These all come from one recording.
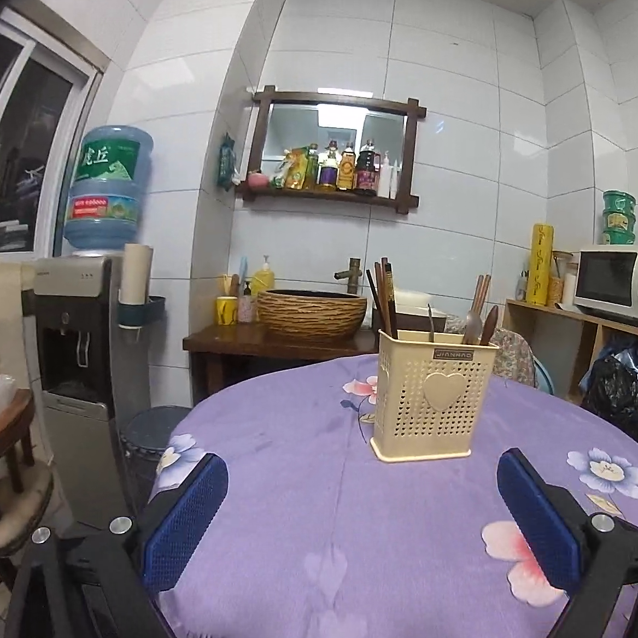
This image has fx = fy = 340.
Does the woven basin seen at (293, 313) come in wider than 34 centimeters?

no

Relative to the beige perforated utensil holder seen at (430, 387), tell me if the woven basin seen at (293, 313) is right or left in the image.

left

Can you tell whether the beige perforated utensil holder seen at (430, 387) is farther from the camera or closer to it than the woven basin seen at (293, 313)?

closer

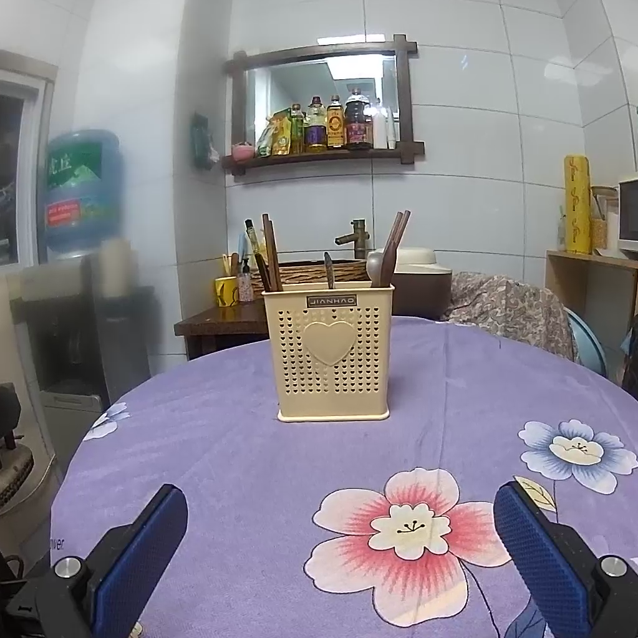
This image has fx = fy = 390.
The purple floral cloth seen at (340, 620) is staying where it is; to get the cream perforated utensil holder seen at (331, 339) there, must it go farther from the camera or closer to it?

closer

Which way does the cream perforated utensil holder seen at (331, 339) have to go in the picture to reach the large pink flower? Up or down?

down

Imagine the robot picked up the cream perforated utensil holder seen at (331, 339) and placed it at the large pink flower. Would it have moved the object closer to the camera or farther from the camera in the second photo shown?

closer

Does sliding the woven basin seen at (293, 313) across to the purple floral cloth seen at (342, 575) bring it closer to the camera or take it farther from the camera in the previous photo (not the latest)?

closer

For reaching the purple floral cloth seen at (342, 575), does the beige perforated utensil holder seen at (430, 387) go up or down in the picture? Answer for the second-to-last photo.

down

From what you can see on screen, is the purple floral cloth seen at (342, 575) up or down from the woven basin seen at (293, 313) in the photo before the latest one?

down

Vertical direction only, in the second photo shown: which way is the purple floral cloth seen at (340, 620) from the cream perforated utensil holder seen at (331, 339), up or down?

down

